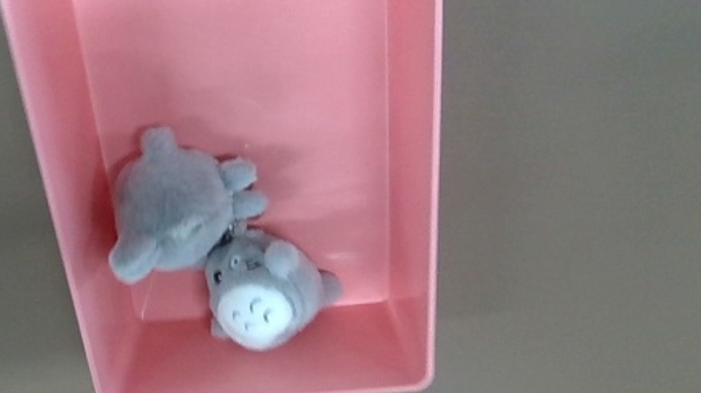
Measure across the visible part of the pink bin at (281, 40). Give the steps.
Real span ~ 24.1 cm
Edge pixels: (45, 184), (436, 146)
Span in pixels = sqrt((436 - 45)**2 + (184 - 146)**2) = 393 px
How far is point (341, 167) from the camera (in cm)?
47.9
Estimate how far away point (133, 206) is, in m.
0.420
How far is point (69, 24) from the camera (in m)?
0.422
